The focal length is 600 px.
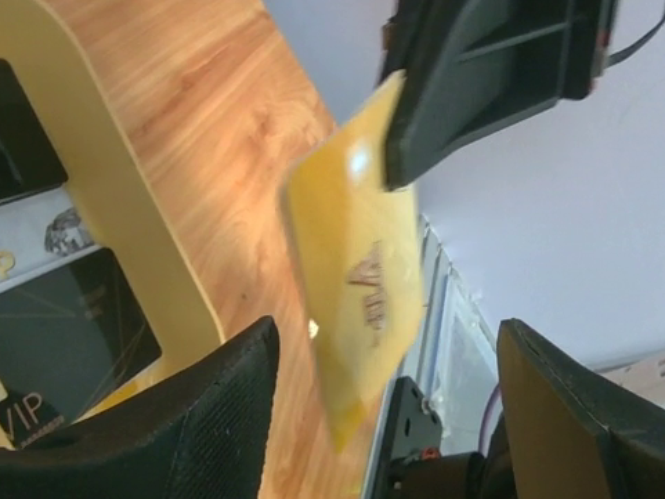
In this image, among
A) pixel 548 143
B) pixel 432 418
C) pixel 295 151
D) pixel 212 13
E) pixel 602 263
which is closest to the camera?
pixel 212 13

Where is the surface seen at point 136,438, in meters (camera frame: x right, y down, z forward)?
(-0.024, 0.023, 0.075)

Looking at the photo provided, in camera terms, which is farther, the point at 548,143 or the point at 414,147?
the point at 548,143

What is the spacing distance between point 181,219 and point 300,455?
0.498 feet

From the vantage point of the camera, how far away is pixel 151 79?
13.36 inches

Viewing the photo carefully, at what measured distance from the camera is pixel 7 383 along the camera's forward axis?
216 millimetres

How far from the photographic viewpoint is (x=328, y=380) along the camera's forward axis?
141 mm

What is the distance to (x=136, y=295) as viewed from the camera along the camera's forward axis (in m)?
0.273

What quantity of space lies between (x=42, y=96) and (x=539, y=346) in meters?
0.226

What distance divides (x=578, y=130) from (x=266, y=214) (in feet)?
1.062

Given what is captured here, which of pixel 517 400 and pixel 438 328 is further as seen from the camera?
pixel 438 328

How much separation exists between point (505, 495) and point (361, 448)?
0.105 metres

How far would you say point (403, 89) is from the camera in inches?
5.56

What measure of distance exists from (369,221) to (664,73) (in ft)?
1.535

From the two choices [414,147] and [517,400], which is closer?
[517,400]

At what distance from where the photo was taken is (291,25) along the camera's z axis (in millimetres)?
539

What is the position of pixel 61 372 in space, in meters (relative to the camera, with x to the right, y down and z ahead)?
(-0.100, 0.046, 0.234)

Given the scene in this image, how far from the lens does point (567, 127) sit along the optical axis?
54.3 centimetres

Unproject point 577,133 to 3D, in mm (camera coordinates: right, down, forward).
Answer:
(231, -110, 543)

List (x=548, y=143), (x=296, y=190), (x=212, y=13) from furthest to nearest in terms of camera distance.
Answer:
(x=548, y=143) → (x=212, y=13) → (x=296, y=190)

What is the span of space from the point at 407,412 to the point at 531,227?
0.271 metres

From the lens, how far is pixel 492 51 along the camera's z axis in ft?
0.525

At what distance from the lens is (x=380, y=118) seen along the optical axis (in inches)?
5.40
